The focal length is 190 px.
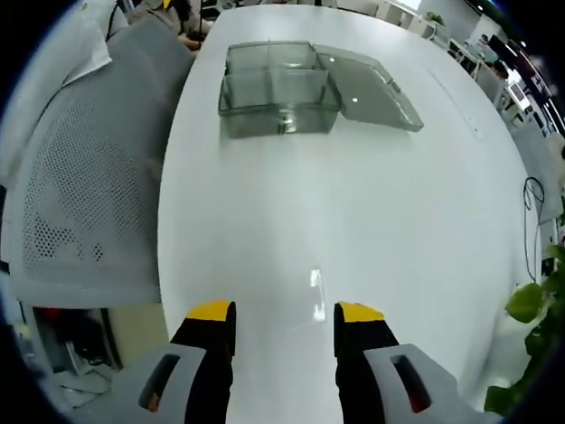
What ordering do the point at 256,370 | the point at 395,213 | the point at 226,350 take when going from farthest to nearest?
the point at 395,213 > the point at 256,370 > the point at 226,350

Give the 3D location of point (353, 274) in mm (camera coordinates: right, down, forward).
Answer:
(62, 55, 154)

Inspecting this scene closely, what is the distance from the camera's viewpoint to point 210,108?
205 millimetres

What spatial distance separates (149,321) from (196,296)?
64 mm

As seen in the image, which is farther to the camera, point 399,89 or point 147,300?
point 399,89

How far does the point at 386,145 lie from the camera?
196 mm

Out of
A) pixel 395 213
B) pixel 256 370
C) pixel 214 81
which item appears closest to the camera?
pixel 256 370

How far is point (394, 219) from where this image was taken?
0.555ft

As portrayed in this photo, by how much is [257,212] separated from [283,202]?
25 mm

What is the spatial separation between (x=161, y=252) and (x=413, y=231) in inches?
9.99

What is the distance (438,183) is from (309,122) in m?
0.183

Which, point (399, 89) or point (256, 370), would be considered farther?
point (399, 89)

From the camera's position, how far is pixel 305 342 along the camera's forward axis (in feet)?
0.447

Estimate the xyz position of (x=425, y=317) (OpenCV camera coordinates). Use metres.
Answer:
(0.154, 0.113, 0.139)

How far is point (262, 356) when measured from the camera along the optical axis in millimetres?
131

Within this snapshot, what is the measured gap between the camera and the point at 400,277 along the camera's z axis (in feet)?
0.501

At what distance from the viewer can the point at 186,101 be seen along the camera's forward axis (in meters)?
0.211

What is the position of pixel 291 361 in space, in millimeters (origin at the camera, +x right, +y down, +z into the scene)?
(7, 130, 130)

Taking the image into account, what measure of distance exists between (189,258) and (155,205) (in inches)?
3.04

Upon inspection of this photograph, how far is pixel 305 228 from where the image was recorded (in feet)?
0.541

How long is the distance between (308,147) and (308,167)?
0.024 m

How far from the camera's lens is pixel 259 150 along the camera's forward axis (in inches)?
7.35

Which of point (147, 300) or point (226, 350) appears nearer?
point (226, 350)
